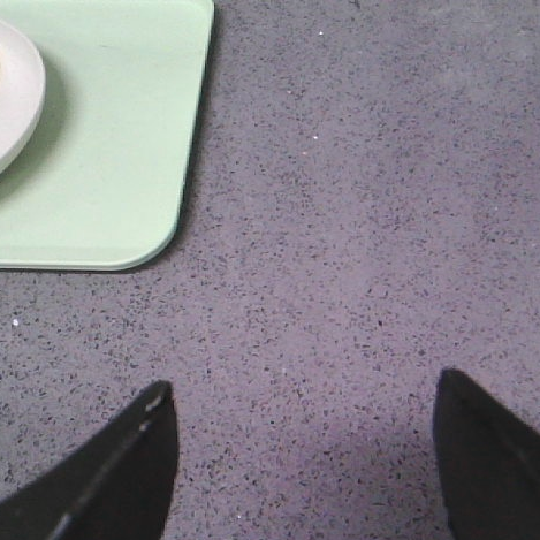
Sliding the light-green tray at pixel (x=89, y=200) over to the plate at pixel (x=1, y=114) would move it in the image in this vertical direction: up.
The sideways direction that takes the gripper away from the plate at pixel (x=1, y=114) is right.
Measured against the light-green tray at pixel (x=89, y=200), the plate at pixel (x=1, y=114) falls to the left in the image.
